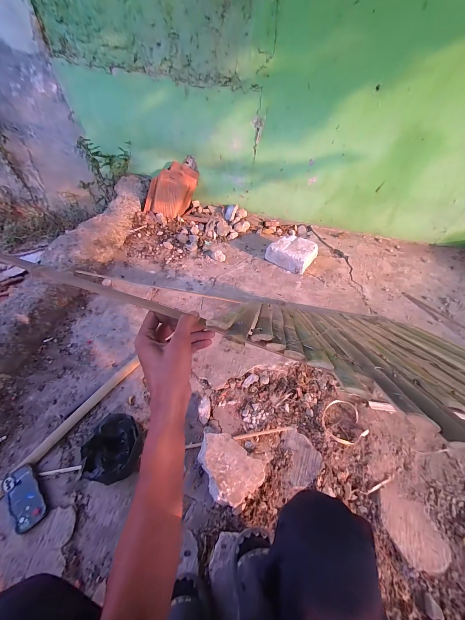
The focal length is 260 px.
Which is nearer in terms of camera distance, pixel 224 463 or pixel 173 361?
pixel 173 361

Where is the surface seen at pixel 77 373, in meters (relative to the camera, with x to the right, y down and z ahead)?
(-0.613, 0.252, 1.033)

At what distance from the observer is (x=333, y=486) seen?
778 mm

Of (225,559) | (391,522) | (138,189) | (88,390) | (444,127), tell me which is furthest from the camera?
(138,189)

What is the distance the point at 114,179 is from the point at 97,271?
0.95m

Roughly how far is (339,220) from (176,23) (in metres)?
1.29

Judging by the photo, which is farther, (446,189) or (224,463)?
(446,189)

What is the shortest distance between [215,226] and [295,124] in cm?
68.4

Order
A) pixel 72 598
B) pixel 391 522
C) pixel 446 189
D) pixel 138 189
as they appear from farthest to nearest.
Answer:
pixel 138 189
pixel 446 189
pixel 391 522
pixel 72 598

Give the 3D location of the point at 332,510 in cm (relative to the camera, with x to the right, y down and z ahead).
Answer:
(12.6, 25.3, 32.9)

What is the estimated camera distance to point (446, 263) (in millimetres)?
1465

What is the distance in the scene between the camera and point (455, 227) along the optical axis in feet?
4.81

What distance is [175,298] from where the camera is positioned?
1308 mm

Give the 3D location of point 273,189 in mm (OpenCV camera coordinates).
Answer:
(253, -753, 1626)

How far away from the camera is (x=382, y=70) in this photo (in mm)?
1136

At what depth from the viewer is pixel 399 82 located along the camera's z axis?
3.759 ft

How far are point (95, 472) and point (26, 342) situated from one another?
2.230ft

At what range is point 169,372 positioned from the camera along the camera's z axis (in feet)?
1.07

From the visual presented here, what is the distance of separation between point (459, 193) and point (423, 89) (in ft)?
1.78

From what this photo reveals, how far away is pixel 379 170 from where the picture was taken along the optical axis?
139.7 cm

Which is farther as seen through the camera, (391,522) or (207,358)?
(207,358)

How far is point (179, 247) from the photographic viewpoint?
61.75 inches

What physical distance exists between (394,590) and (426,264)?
1.43m
